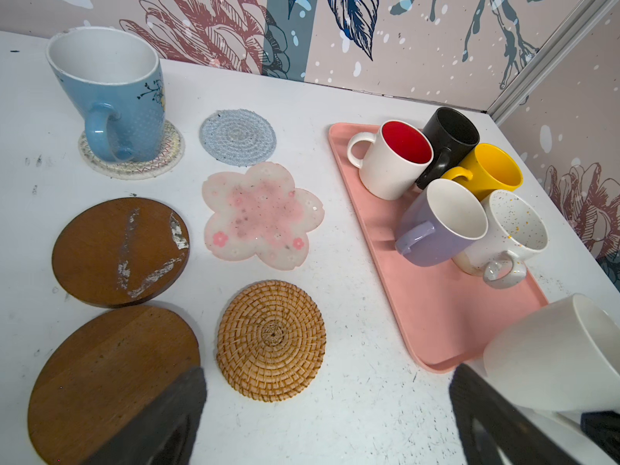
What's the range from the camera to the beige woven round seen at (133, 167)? approx. 316 mm
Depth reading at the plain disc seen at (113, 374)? approx. 219 mm
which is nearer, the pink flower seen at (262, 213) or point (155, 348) point (155, 348)
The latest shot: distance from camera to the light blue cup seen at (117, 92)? approx. 236 mm
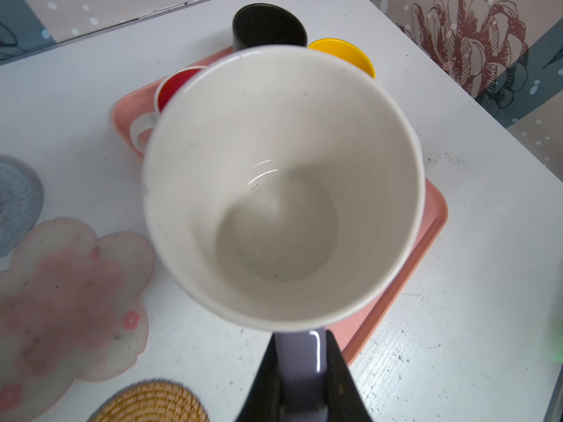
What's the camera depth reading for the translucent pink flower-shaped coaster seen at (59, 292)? approx. 237 mm
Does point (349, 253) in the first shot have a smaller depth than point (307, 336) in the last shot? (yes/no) no
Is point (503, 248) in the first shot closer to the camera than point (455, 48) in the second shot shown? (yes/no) yes
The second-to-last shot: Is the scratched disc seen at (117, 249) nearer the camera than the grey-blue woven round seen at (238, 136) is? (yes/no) yes
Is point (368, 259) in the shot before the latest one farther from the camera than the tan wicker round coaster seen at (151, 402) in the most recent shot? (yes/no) yes
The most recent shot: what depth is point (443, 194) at approx. 331 mm
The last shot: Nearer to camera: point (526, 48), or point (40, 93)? point (40, 93)
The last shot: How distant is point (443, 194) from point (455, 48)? approx. 326 mm
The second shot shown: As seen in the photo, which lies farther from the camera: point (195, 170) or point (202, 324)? point (202, 324)
